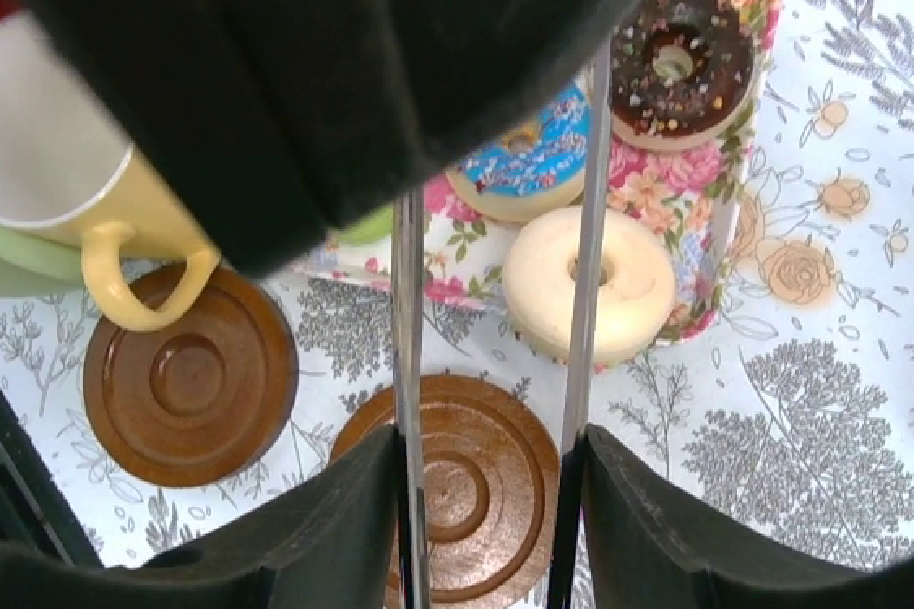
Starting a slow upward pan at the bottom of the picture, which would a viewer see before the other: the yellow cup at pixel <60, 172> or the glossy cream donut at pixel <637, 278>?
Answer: the glossy cream donut
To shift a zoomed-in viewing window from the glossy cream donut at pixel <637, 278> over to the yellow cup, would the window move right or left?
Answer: left
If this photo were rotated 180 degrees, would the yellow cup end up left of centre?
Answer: no
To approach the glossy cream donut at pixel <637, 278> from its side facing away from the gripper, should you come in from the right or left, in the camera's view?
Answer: right
